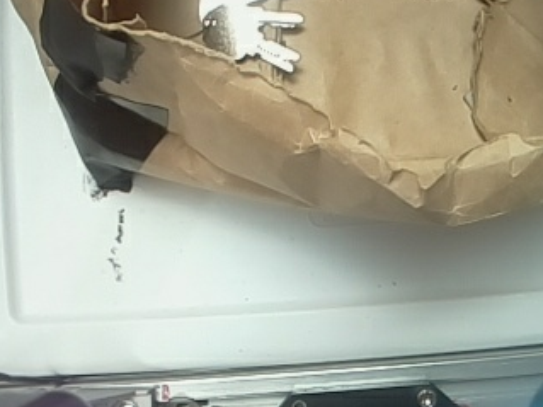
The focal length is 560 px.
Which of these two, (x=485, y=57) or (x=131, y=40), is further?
(x=485, y=57)

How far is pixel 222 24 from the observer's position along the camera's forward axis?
0.285 m

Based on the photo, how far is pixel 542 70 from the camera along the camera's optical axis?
28.0cm

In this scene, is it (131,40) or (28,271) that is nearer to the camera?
(131,40)

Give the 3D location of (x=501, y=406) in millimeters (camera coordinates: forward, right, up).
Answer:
(266, 113, -100)

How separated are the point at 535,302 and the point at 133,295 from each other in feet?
0.652

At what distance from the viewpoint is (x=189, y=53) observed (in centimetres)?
17.6

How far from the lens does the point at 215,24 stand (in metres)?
0.286

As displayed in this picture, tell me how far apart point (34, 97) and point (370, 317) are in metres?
0.204

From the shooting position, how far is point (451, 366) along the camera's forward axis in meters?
0.269

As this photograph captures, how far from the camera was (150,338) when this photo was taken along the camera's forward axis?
0.276 meters

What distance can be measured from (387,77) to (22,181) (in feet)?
0.634

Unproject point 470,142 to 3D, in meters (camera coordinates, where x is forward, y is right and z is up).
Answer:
(0.280, 0.100, 0.031)

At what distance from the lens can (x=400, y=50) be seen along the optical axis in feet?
0.942

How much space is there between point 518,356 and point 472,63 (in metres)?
0.149

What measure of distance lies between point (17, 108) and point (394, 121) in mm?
193

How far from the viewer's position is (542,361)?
0.877 ft

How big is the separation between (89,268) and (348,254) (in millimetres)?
129

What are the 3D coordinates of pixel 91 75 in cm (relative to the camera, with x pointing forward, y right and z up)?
(18.8, -6.0, 4.2)

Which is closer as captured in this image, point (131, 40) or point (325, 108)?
point (131, 40)

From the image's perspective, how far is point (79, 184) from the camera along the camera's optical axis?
28.8 cm
